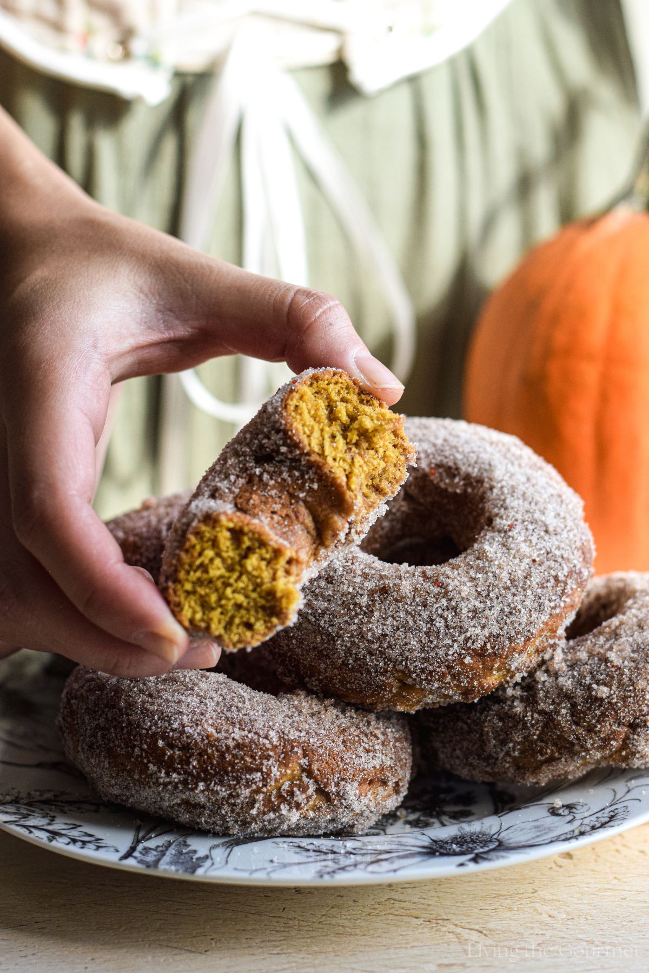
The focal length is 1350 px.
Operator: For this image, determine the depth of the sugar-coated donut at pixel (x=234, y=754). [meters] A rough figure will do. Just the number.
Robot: 0.31
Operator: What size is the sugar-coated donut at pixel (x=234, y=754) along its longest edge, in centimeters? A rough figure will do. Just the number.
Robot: 8
